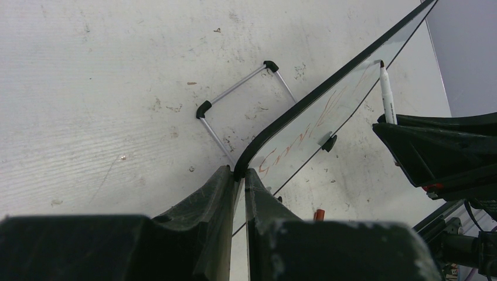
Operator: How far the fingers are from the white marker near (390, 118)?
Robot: approximately 212mm
